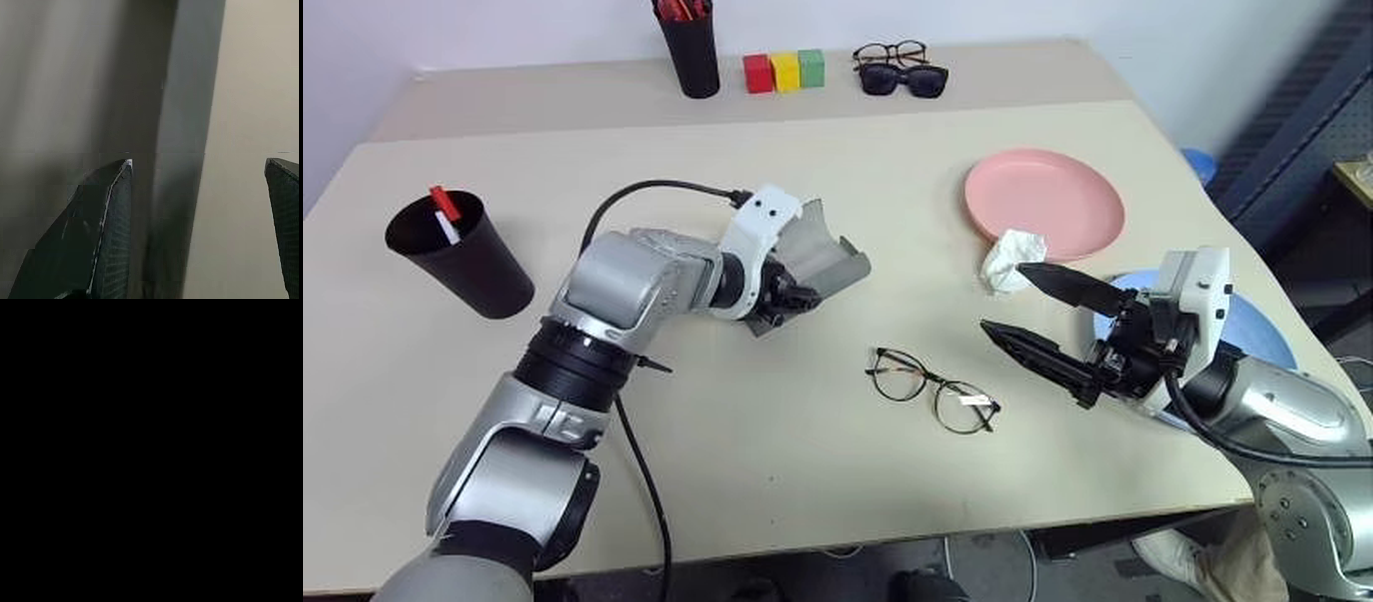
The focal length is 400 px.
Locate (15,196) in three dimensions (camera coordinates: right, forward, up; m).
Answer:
(-0.044, 0.131, -0.015)

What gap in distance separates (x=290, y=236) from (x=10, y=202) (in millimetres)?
88

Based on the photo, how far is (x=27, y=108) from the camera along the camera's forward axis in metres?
0.141

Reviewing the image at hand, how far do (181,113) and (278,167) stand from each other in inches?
1.59

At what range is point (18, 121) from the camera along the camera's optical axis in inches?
5.48

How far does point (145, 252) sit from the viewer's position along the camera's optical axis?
9.8 centimetres

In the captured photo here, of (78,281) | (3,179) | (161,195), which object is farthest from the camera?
(3,179)

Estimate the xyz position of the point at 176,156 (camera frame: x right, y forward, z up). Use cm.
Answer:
(0.8, 11.5, -0.2)

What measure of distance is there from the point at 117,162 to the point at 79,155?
0.127 feet

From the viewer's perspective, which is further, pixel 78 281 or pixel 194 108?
pixel 194 108

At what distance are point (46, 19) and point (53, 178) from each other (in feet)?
0.207

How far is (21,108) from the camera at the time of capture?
0.141 meters

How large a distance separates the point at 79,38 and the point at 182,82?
49 mm

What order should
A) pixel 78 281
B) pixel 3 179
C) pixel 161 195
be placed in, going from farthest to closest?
pixel 3 179 → pixel 161 195 → pixel 78 281

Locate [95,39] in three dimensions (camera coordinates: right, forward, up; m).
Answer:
(-0.021, 0.151, 0.042)

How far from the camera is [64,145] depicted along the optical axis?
0.137 meters

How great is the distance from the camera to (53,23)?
0.151 m

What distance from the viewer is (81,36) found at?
151 mm

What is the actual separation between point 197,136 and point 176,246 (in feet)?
0.120

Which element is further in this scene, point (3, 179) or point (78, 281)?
point (3, 179)

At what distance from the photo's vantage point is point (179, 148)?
116 mm

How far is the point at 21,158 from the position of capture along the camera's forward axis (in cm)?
13.5
